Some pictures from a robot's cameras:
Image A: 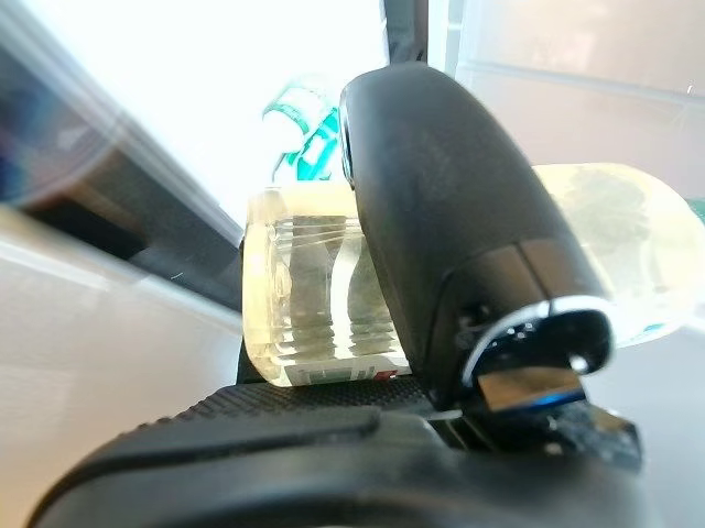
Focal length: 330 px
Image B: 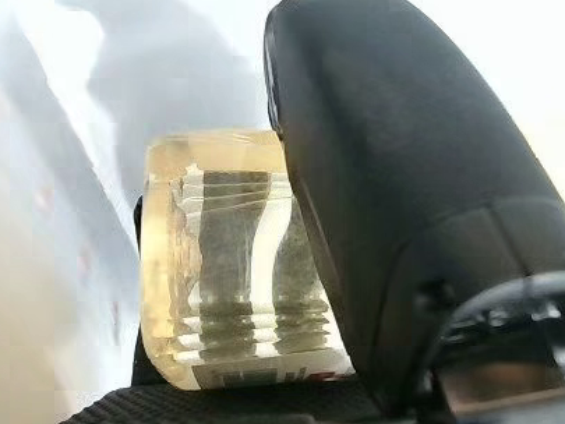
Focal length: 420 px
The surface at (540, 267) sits 44 millimetres from the camera.
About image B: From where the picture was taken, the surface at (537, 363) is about 48 millimetres away.
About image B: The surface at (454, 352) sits 49 millimetres from the camera.
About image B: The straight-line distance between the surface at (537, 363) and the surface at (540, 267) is 12 millimetres.
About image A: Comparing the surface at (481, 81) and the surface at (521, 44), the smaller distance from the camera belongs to the surface at (521, 44).
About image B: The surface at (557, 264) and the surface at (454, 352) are 15 millimetres apart.
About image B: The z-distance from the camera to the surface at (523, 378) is 47 millimetres.
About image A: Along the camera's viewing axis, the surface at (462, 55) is 433 millimetres out.
